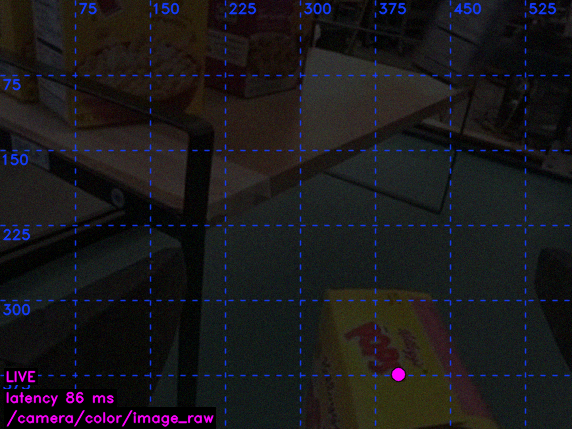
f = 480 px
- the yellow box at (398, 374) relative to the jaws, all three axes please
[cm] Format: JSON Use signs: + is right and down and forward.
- {"right_cm": 1.4, "down_cm": 4.9, "forward_cm": 2.2}
